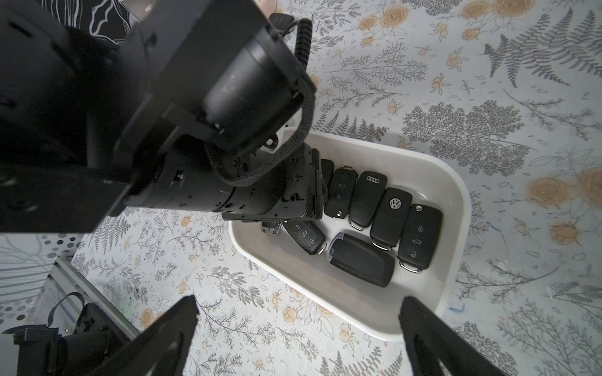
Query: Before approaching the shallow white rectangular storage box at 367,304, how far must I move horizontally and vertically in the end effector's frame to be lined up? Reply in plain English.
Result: To center the shallow white rectangular storage box at 367,304 on the tool axis, the gripper moves 7.5 cm to the right and 12.3 cm down.
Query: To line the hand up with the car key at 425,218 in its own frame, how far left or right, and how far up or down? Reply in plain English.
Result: The sideways and vertical offset from the gripper's axis to the car key at 425,218 is 13.9 cm to the right and 4.3 cm down.
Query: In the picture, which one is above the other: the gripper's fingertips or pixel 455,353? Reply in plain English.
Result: In the picture, the gripper's fingertips are above pixel 455,353.
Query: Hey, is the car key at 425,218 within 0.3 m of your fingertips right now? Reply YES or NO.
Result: YES
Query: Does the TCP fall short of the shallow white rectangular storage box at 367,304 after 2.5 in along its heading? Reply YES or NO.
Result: YES
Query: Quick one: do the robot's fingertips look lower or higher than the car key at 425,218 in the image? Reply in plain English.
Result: In the image, the robot's fingertips appear lower than the car key at 425,218.
